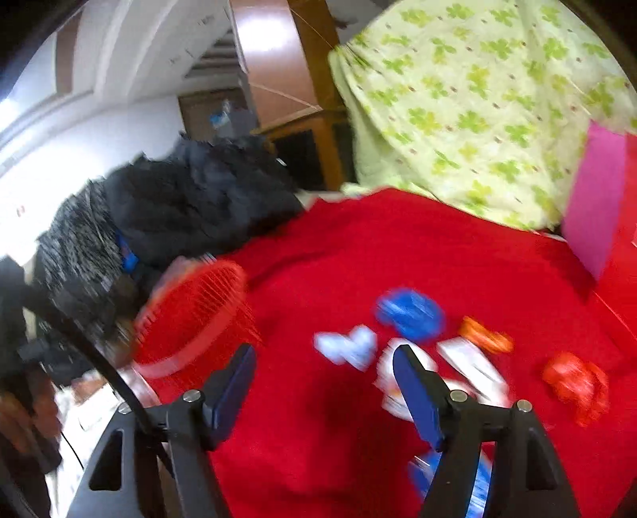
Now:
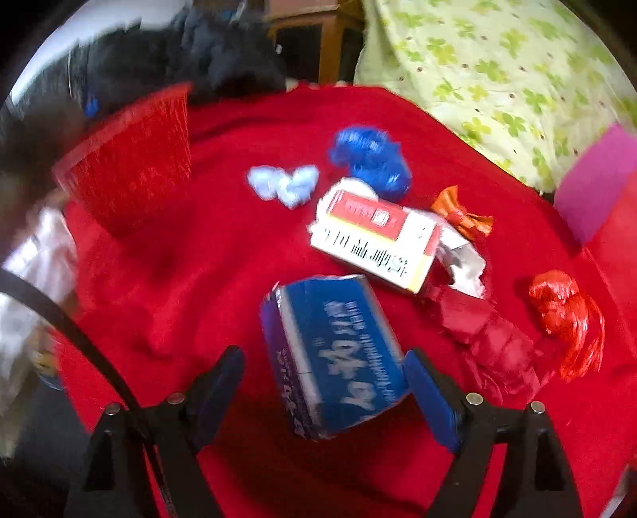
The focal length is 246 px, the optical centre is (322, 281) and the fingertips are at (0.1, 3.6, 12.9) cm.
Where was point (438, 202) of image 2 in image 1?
[463, 329]
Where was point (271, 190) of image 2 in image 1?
[339, 355]
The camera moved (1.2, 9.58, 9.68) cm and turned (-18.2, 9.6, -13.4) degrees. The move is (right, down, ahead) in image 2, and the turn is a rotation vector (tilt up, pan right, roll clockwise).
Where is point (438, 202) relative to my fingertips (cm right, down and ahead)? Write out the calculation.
Match in image 1: (463, 329)
Lens distortion: too large to triangulate
Estimated depth ≈ 22.9 cm
Right of the camera ≈ 12.2 cm
Down from the camera ≈ -8.3 cm
From the fingertips = (right, down, depth) - fingertips = (12.2, -8.3, 22.9) - (0.1, 3.6, 12.9) = (12.1, -11.9, 10.0) cm
Would closing now pinch that exact spot? no
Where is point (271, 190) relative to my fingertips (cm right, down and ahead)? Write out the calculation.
Match in image 1: (339, 355)
Lens distortion: too large to triangulate
Estimated depth ≈ 26.3 cm
Right of the camera ≈ -5.9 cm
Down from the camera ≈ -10.4 cm
From the fingertips = (right, down, depth) - fingertips = (-5.9, -10.4, 26.3) - (0.1, 3.6, 12.9) = (-6.0, -14.0, 13.4) cm
Would closing now pinch that exact spot? no
